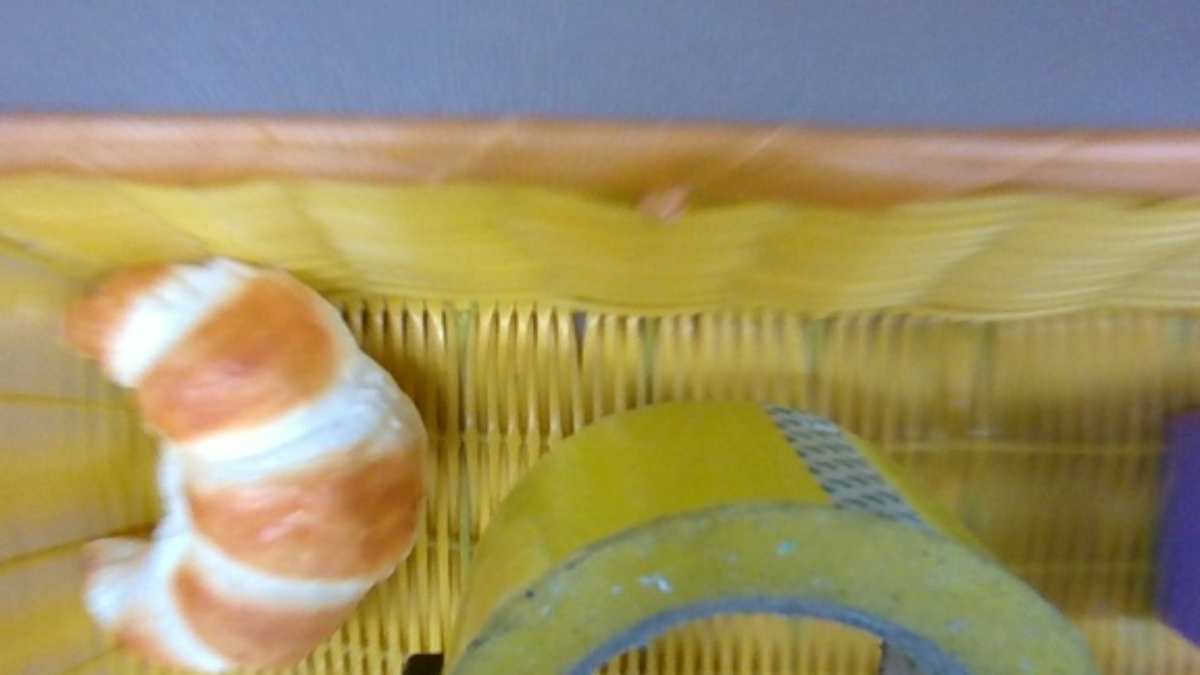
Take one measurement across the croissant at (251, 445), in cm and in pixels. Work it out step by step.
True size ≈ 9.0 cm
Opposite edges: (243, 266), (262, 670)
Apparent size = √((262 − 243)² + (670 − 266)²) = 404 px
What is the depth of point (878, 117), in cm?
18.9
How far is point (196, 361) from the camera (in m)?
0.160
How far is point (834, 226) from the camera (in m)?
0.149
